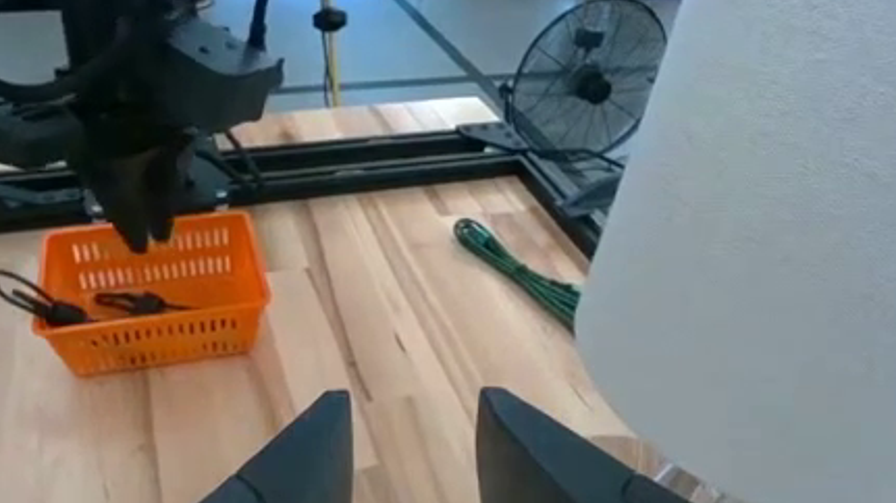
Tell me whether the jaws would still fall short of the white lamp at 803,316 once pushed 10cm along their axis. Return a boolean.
False
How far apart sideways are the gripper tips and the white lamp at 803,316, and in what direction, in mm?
Right by 113mm
